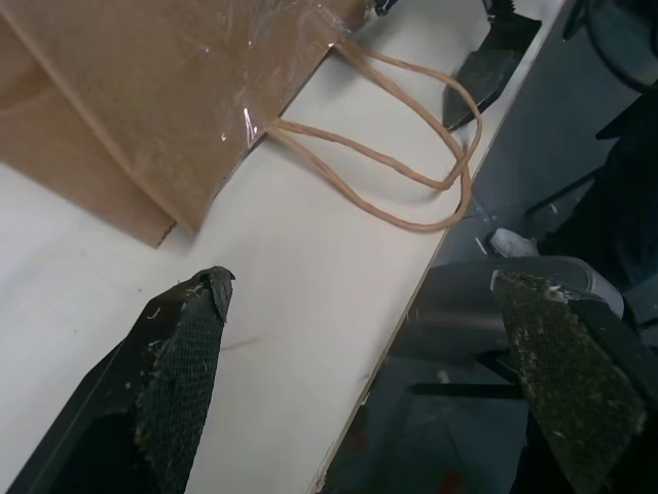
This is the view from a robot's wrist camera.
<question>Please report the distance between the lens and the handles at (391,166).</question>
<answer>18.4 centimetres</answer>
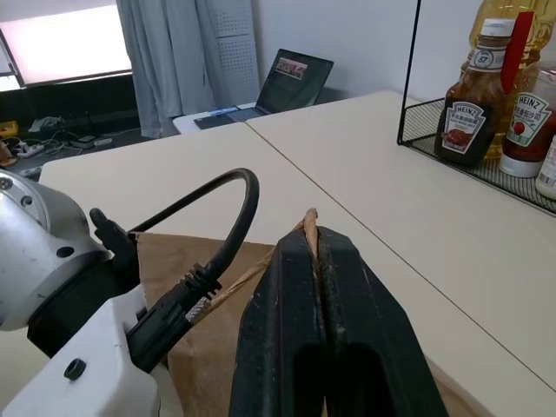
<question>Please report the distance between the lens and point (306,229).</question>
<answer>9.4 centimetres</answer>
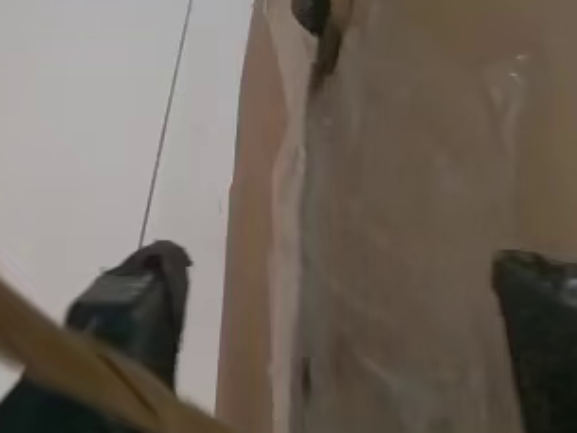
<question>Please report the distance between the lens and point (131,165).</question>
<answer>28.5 centimetres</answer>
